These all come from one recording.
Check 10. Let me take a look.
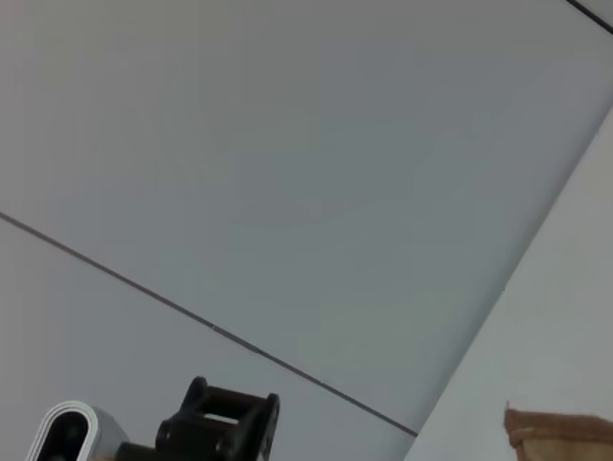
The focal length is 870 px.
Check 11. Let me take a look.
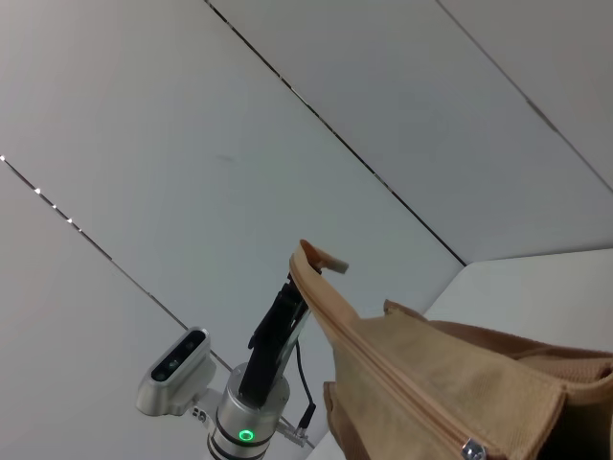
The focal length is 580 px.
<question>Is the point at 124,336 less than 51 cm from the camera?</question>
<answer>no</answer>
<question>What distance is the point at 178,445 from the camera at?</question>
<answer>88.4 cm</answer>
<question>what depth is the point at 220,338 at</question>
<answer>91.3 cm</answer>
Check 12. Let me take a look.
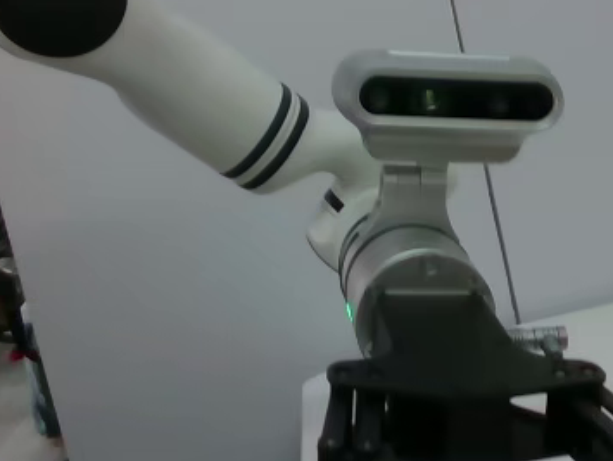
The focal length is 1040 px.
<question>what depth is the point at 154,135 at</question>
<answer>85.7 cm</answer>
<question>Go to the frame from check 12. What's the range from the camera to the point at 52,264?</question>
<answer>87.5 cm</answer>
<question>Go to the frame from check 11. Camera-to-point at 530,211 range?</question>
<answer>77.5 cm</answer>
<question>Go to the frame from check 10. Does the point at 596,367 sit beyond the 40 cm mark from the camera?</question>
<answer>yes</answer>
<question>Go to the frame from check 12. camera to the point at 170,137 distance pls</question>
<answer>54.4 cm</answer>
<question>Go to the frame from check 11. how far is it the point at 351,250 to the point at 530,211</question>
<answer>30.9 cm</answer>
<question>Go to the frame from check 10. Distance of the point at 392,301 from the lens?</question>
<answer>77.8 cm</answer>
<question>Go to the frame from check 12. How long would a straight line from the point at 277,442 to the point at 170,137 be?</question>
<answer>42.3 cm</answer>
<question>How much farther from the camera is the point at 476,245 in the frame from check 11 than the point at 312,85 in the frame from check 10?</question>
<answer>20.2 cm</answer>
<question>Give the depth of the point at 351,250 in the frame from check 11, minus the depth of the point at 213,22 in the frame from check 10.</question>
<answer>26.2 cm</answer>
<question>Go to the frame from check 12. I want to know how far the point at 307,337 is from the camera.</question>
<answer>88.3 cm</answer>
